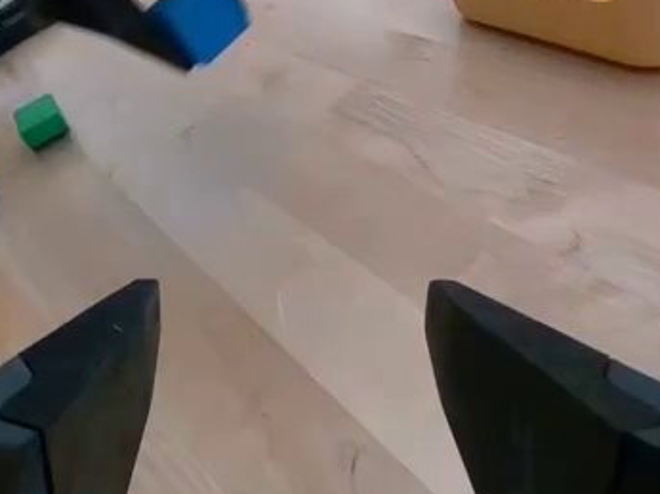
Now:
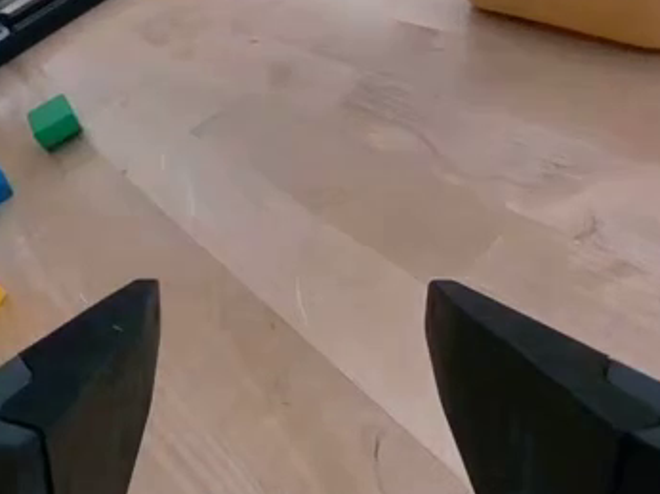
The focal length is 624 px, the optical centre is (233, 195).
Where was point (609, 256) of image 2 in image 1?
[592, 275]
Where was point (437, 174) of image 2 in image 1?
[423, 186]
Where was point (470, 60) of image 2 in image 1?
[459, 71]
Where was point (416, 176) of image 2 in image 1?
[402, 187]
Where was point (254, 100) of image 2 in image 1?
[243, 105]
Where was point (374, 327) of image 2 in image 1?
[356, 340]
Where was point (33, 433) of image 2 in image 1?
on the gripper
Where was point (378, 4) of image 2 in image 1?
[370, 12]
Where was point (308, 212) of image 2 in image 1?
[293, 221]
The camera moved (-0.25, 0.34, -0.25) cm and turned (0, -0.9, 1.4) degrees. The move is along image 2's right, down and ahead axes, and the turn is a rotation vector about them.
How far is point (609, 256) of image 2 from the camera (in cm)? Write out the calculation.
Match in image 1: (592, 275)
Lens distortion: small
Corrected for the turn = (592, 275) rotated by (0, 0.9, -1.4) degrees = (607, 267)
Shift in y = 267 − 256 = 11 px
Pixels from centre = 267 − 195 = 72 px
Depth = (focal length × move down − pixels from centre × move ahead) ÷ shift = (624 × 0.34 − 72 × (-0.25)) ÷ 11 = (212.16 − (-18)) ÷ 11 = 230.16 ÷ 11 = 20.9 cm
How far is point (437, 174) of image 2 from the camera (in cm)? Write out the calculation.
Match in image 1: (423, 186)
Lens distortion: small
Corrected for the turn = (423, 186) rotated by (0, 0.9, -1.4) degrees = (433, 181)
Shift in y = 181 − 174 = 7 px, too small to triangulate
Depth ≈ 27.2 cm
